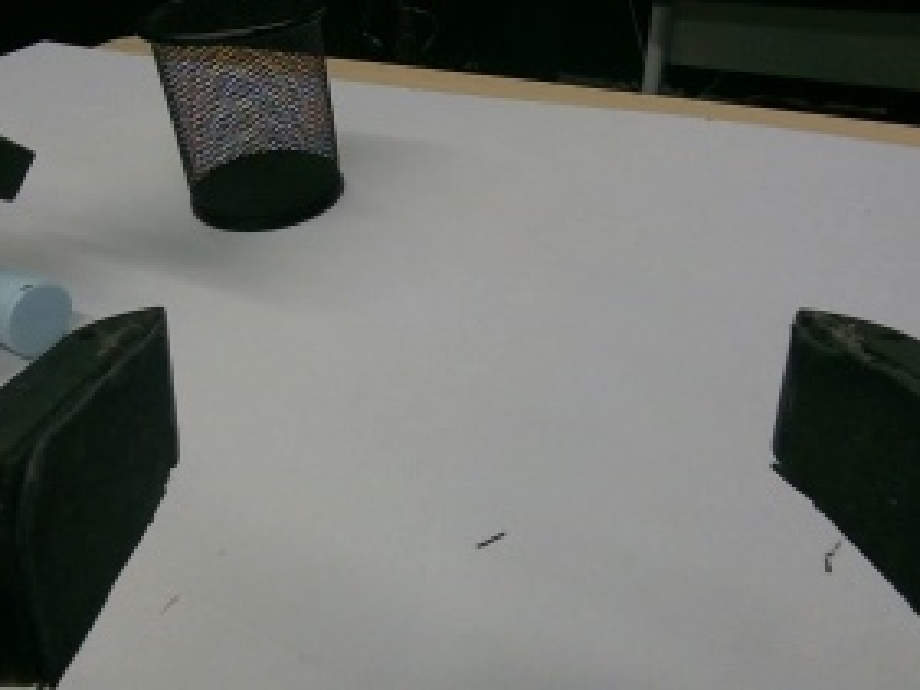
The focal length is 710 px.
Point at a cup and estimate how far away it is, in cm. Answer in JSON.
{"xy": [230, 37], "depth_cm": 30.0}
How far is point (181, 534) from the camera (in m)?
0.215
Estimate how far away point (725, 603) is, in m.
0.187
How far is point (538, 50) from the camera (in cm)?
187.2
